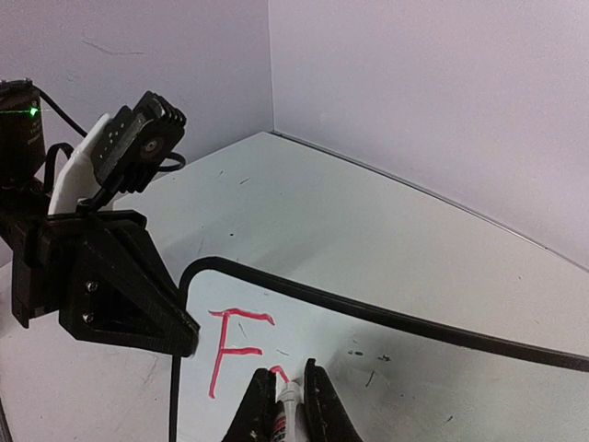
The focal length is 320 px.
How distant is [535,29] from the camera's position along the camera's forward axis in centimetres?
30.2

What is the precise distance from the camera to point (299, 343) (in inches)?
5.07

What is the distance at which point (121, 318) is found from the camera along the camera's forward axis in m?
0.157

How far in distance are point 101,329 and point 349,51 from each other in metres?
0.613

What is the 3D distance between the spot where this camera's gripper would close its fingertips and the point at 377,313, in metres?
0.042

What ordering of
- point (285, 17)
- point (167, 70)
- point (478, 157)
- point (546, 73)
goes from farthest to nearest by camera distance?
point (285, 17) > point (167, 70) > point (478, 157) > point (546, 73)

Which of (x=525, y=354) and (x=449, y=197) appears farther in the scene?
(x=449, y=197)

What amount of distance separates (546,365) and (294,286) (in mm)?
113

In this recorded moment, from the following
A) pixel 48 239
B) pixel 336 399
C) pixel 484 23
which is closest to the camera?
pixel 336 399

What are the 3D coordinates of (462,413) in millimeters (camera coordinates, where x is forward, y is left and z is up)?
(102, -72, -80)

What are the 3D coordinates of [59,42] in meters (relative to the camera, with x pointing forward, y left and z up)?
(0.367, 0.374, 0.293)

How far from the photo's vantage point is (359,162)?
681mm

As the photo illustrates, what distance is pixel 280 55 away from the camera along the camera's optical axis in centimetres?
68.8

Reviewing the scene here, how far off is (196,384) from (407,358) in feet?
0.362

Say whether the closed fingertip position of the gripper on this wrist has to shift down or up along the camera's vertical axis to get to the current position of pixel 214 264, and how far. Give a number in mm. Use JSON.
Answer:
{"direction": "up", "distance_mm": 31}

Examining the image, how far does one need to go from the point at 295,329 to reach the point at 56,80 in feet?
1.799

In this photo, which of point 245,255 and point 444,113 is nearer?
point 245,255

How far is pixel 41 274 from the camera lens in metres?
0.129

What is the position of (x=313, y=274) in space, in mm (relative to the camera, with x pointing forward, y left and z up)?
(399, -32, -67)

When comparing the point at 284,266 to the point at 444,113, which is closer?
the point at 284,266

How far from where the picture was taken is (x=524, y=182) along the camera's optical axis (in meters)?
0.428

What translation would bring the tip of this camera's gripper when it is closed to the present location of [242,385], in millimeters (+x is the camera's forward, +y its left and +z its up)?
(47, 25, -29)

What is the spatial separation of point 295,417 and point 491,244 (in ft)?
1.552

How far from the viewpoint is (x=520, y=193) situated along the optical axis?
1.451 feet

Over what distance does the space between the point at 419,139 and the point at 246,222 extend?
35.2 cm

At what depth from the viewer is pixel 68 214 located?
0.494ft

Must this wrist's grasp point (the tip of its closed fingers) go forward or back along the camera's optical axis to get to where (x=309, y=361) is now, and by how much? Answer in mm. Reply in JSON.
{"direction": "forward", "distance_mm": 33}
